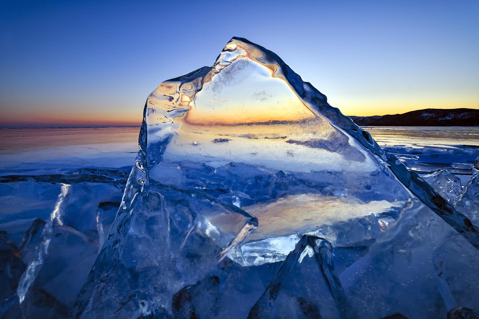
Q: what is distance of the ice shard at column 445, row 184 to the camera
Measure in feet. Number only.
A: 5.7
